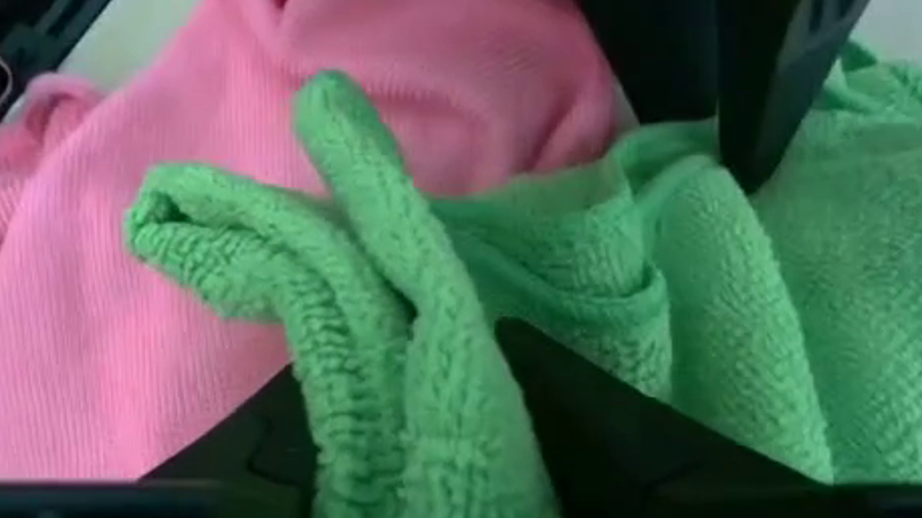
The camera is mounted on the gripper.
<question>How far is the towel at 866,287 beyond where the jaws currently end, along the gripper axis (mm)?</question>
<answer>9 mm</answer>
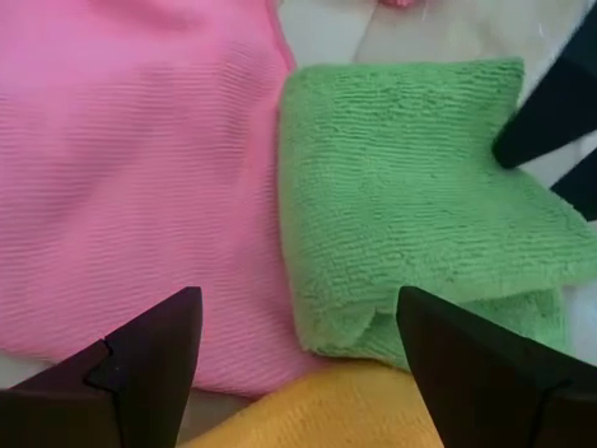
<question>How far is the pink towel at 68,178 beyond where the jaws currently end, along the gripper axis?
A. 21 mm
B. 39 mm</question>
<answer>B. 39 mm</answer>
